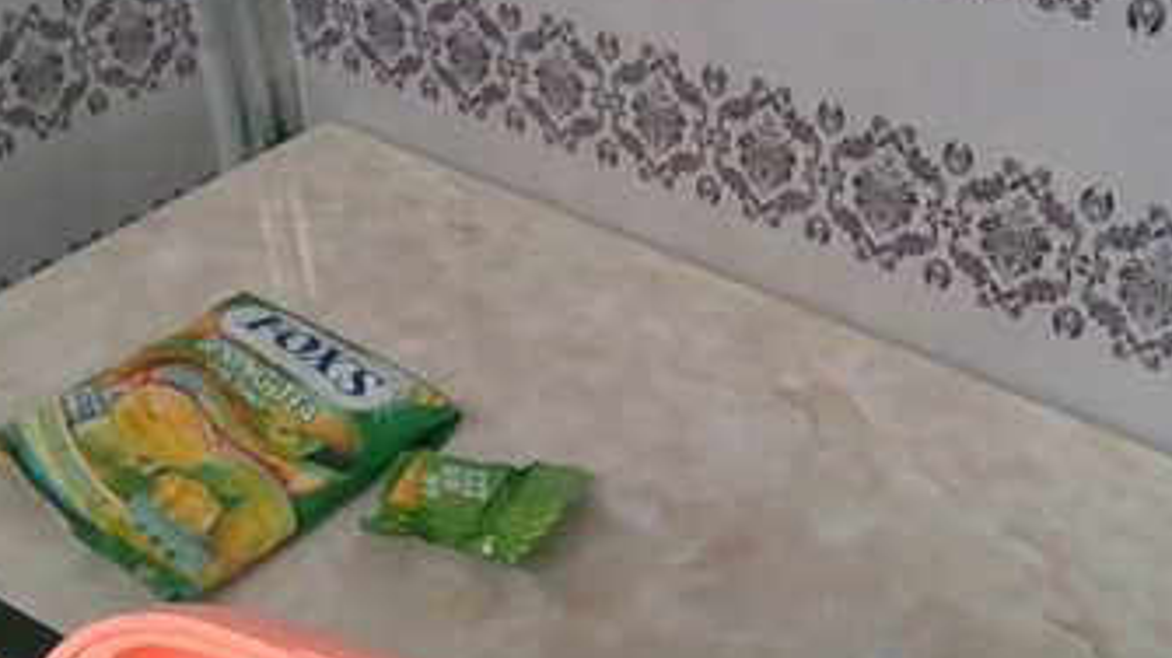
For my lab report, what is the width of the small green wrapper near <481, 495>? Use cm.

about 3.5 cm

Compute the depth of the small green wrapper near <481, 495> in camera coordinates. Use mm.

about 524 mm

